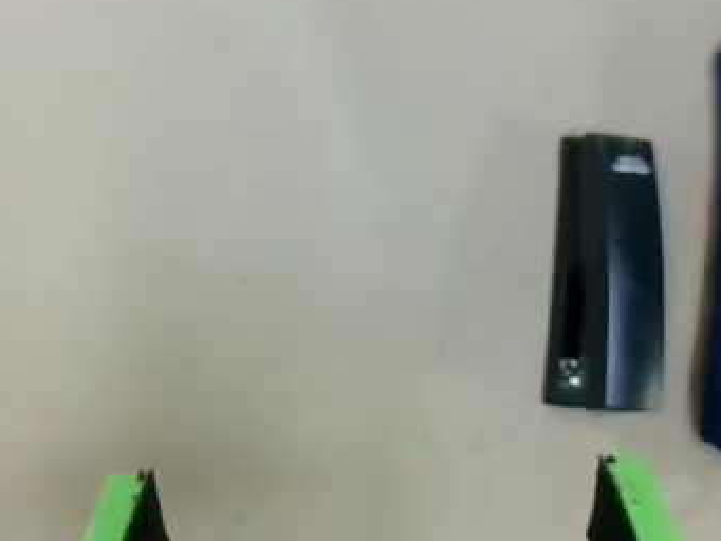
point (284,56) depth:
306mm
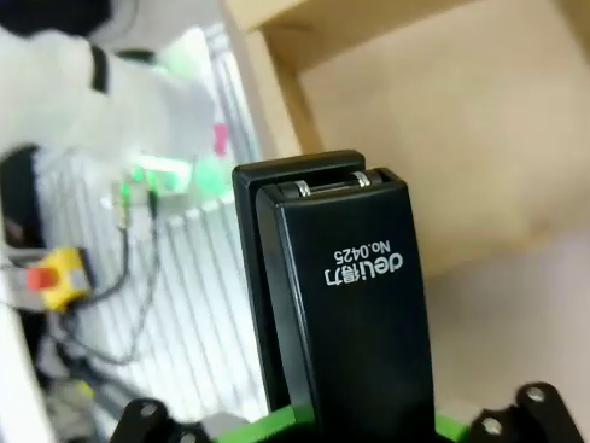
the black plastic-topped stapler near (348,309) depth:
99mm
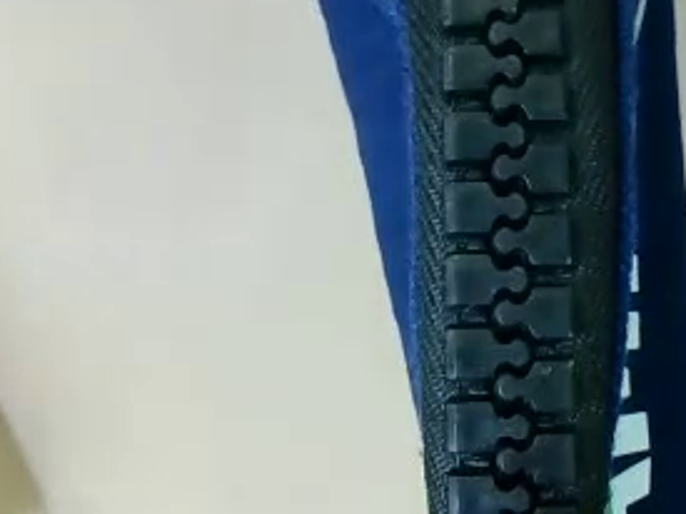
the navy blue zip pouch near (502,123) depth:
85mm
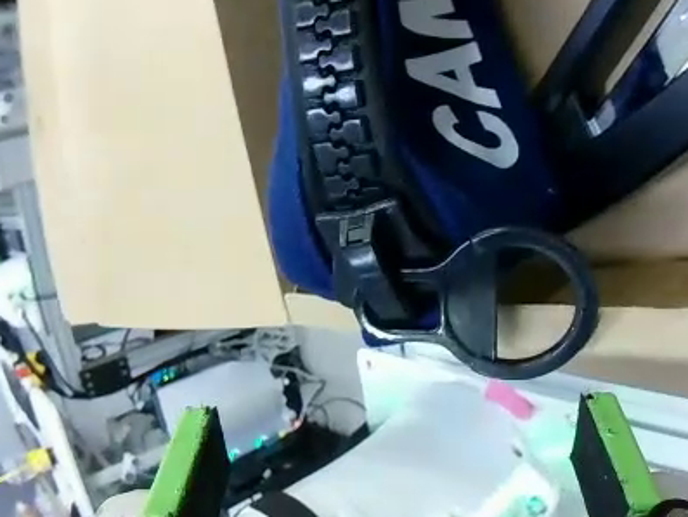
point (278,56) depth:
240mm
